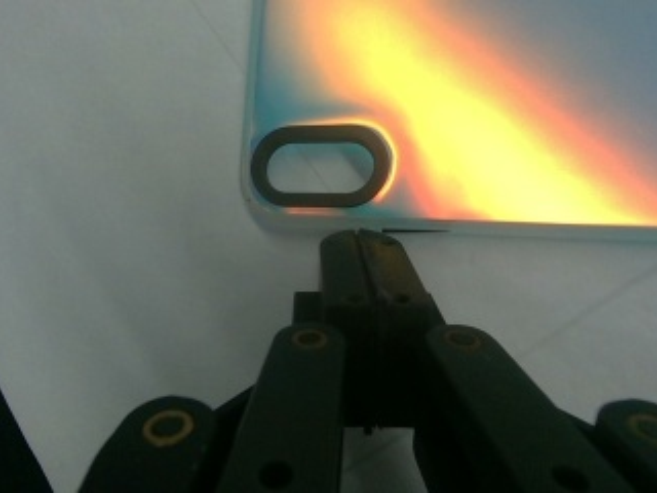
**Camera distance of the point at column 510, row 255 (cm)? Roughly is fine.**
11 cm

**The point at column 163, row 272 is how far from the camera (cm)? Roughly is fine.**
12 cm

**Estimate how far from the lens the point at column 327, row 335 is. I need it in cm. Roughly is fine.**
7 cm

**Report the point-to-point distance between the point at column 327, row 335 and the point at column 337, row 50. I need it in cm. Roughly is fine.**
8 cm

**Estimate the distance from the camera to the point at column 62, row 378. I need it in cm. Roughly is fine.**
12 cm

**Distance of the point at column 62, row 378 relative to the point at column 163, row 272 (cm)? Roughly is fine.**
4 cm

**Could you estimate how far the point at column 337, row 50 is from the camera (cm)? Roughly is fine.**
12 cm

